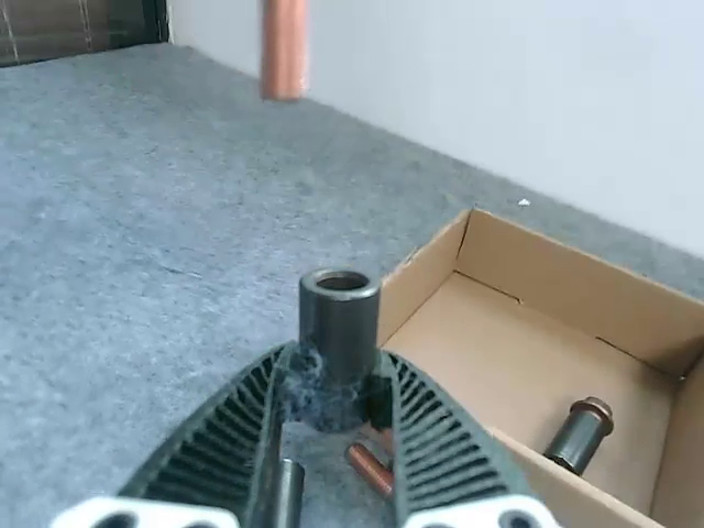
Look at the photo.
### What is the depth value of the point at (x=135, y=256), in cm? Roughly is fine.
approximately 32 centimetres

### which of the point at (x=183, y=403) and the dark sleeve located at (x=339, y=315) does the camera see from farther away
the point at (x=183, y=403)

### The point at (x=678, y=277) — depth, in cm? Roughly is fine.
approximately 38 centimetres

### Estimate depth: the point at (x=330, y=417). [cm] Roughly is fine.
approximately 11 centimetres

### i need the depth for the point at (x=88, y=377)
[cm] Roughly is fine.
approximately 25 centimetres

### Is distance camera to the point at (x=474, y=377) smaller than 60 centimetres? Return a boolean.
true

